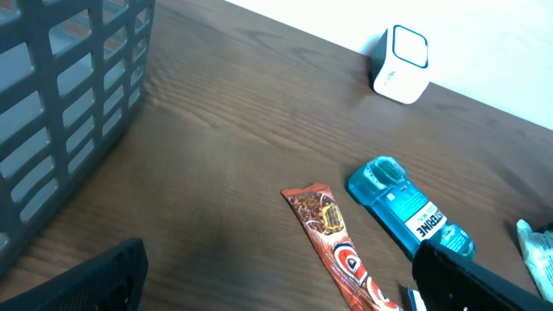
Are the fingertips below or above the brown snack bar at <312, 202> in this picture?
below

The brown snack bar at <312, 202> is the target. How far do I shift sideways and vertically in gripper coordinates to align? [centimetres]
3.3 centimetres right, 8.4 centimetres down

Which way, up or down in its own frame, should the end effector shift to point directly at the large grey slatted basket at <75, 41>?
up

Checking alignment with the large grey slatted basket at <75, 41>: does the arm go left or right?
left

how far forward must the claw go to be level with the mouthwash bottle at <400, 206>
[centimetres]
about 16.2 centimetres

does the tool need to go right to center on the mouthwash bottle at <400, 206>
yes

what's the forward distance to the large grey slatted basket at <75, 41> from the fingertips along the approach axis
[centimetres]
about 6.6 centimetres

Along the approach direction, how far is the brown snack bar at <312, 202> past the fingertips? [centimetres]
about 14.9 centimetres

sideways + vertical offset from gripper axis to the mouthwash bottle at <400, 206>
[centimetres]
12.5 centimetres right, 9.9 centimetres down

